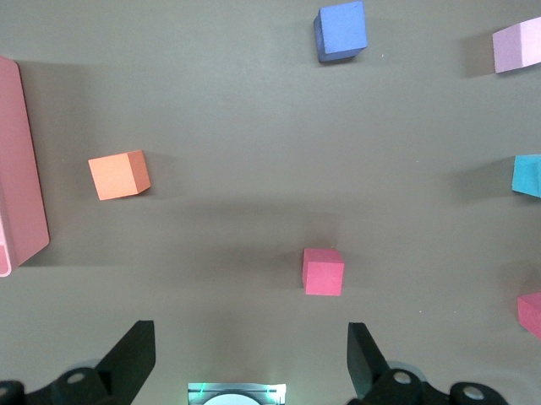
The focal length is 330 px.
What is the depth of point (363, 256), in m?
0.59
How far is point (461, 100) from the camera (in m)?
0.53
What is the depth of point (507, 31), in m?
0.47
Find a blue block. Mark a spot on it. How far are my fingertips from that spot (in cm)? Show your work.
Where the fingertips would meet: pixel (252, 329), depth: about 16.4 cm
Blue block: pixel (339, 24), depth: about 44.0 cm
Ahead = object depth - fingertip depth = 44.0 - 16.4 = 27.6 cm
Right of the fingertips: about 10.0 cm
Down from the fingertips: about -30.8 cm
Total distance = sqrt(ahead^2 + right^2 + down^2) = sqrt(27.6^2 + 10.0^2 + (-30.8)^2) = 42.5 cm
